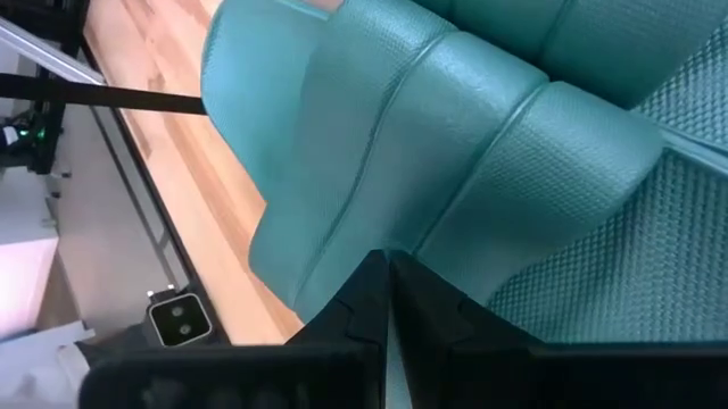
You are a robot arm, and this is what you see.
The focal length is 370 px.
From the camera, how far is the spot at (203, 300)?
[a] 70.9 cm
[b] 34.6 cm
b
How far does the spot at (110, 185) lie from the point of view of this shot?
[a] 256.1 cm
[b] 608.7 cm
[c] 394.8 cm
a
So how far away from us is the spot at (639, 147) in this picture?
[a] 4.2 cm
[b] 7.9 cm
b
